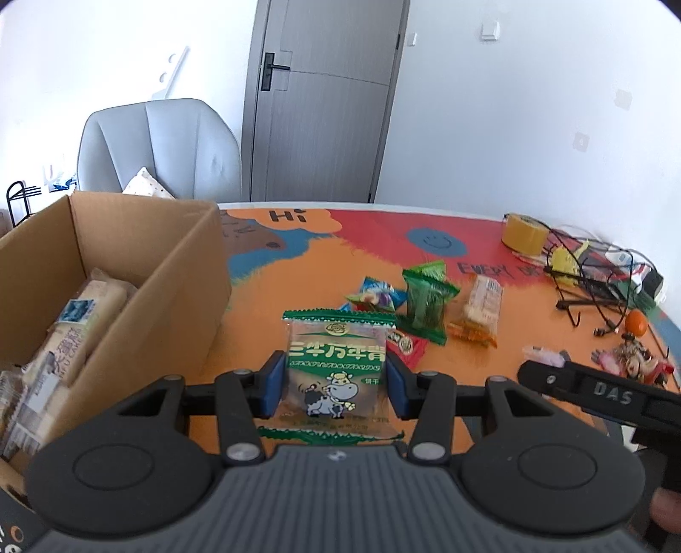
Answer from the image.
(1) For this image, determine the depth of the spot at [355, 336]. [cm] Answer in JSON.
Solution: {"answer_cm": 14.0}
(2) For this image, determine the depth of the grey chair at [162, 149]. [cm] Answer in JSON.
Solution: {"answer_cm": 71.2}
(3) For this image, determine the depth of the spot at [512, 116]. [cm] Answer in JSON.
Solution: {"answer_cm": 86.4}
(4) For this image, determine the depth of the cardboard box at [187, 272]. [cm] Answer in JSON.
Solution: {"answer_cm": 15.8}
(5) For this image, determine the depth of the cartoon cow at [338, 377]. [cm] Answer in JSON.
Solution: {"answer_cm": 12.9}
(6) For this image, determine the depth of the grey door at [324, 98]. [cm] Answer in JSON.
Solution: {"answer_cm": 161.7}
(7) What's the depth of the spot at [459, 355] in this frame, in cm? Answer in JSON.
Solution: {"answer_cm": 25.6}
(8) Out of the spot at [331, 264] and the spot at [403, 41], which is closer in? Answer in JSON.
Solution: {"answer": "spot at [331, 264]"}
